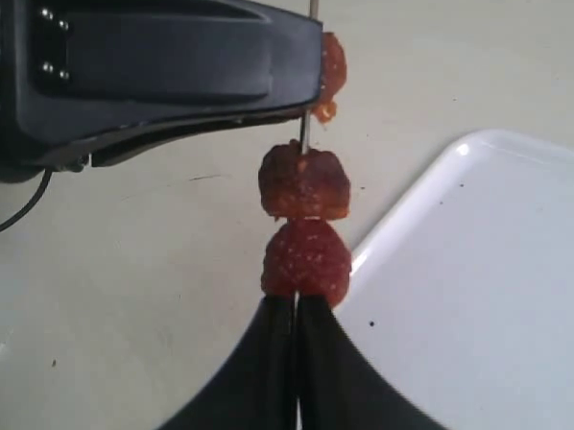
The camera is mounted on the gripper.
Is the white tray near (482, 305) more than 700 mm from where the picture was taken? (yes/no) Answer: no
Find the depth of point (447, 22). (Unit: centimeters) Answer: 44.4
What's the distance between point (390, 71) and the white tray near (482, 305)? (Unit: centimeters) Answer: 25.7
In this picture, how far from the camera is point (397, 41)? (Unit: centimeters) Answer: 46.9
